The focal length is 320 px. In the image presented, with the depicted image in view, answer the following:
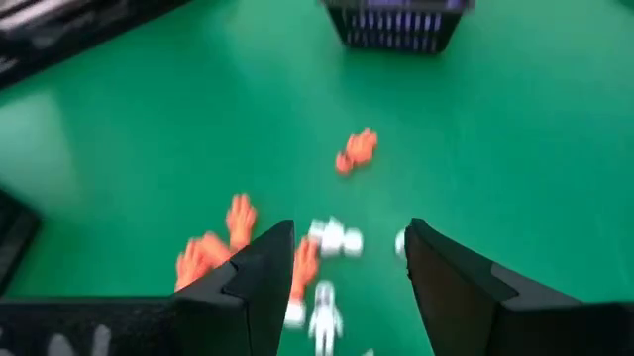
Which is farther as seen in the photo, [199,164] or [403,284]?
[199,164]

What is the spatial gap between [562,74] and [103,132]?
0.39m

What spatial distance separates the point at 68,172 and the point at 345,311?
0.27m

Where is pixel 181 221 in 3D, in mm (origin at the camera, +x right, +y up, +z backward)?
(-102, -31, -239)

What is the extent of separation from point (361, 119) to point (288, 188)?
78 millimetres

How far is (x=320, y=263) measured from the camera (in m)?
0.21

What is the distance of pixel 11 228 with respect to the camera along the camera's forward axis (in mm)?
232

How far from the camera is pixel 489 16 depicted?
0.28 metres

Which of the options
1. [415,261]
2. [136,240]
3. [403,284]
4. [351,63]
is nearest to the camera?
[415,261]

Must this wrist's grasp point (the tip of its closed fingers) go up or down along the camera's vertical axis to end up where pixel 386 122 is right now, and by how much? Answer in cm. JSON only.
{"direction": "up", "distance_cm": 6.2}

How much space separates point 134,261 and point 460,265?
0.23 m

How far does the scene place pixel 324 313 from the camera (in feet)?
0.62

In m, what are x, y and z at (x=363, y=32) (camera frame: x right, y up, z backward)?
(0.036, 0.121, -0.263)

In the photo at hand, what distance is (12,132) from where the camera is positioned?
0.32 m

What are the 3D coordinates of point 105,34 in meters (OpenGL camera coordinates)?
(-0.236, 0.161, -0.353)

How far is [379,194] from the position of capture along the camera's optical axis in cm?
21.9

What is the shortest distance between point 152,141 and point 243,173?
0.10 m

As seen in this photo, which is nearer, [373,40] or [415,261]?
[415,261]

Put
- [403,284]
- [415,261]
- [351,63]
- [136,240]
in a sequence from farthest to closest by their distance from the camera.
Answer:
[351,63] → [136,240] → [403,284] → [415,261]

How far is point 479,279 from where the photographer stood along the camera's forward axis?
0.217 feet

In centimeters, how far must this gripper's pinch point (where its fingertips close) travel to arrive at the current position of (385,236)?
10.3

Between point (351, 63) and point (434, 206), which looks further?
point (351, 63)

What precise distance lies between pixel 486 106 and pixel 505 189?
68 mm

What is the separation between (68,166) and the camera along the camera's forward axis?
285 mm

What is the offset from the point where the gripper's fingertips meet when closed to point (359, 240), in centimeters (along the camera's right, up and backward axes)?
(1.5, -2.0, -9.4)

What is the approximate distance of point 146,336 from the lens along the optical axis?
0.04 meters

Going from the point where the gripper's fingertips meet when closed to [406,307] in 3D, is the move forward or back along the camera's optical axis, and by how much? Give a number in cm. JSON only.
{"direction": "forward", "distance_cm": 7.5}
